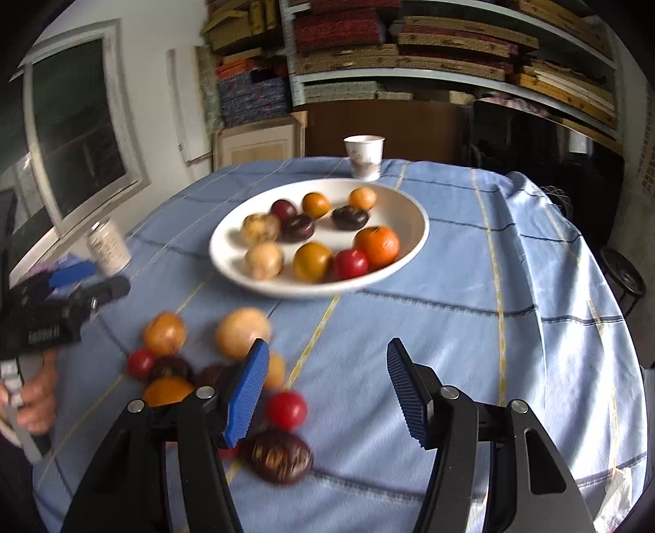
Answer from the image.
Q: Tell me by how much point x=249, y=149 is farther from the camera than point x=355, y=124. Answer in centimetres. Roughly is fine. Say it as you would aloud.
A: Twenty centimetres
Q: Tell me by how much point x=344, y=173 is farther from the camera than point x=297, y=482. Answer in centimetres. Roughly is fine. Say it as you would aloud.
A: Forty centimetres
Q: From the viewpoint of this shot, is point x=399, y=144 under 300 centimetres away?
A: Yes
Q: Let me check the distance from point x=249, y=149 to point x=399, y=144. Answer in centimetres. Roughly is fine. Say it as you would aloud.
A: Eighty-seven centimetres
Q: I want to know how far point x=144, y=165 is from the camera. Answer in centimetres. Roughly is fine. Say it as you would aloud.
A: One hundred four centimetres
